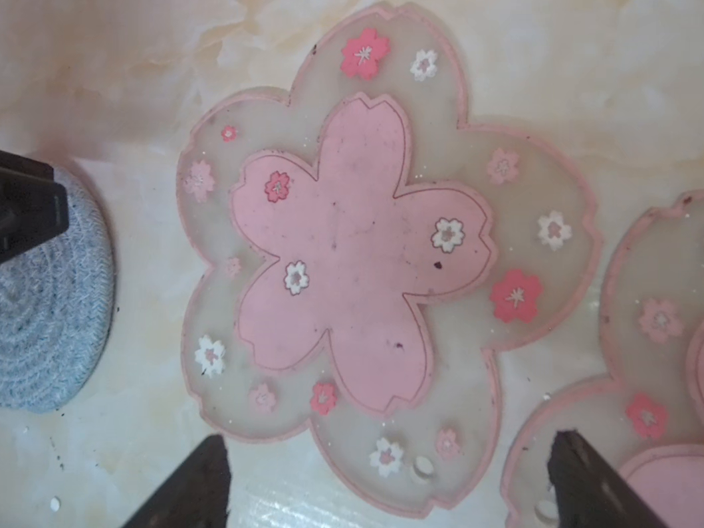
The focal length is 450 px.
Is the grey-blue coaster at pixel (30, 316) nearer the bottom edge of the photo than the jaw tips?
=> no
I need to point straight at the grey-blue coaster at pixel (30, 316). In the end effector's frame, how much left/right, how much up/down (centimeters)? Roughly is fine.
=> 16 cm left and 5 cm down
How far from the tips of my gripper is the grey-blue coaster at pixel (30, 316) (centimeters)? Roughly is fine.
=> roughly 20 cm
